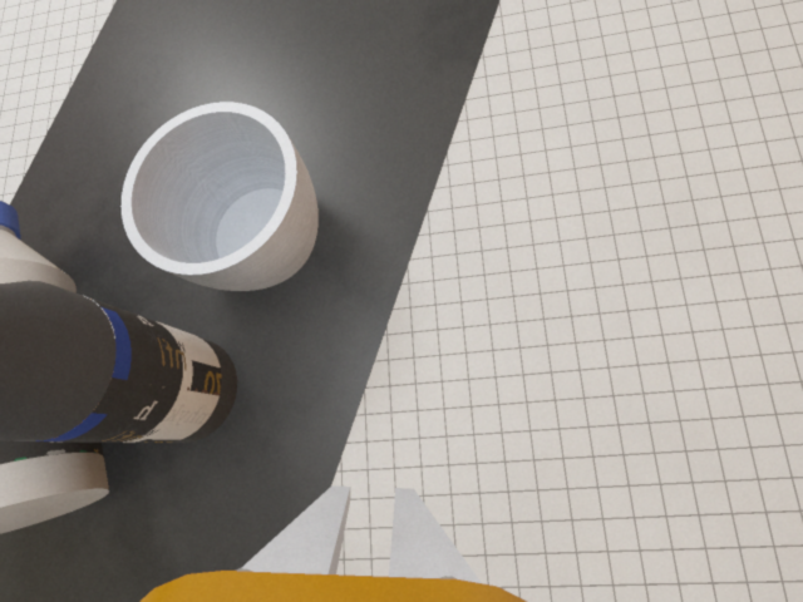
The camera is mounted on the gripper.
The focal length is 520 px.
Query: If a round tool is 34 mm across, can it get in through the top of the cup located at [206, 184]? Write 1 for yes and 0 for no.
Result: 1
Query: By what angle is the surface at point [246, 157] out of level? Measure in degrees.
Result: 78 degrees.
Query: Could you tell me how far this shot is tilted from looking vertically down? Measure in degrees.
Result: 18 degrees.
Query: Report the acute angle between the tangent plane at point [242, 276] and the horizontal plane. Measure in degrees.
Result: 86 degrees.
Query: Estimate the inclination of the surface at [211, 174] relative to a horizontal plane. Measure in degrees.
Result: 77 degrees.
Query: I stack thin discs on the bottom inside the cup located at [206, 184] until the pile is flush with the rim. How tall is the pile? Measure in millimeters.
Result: 52 mm.
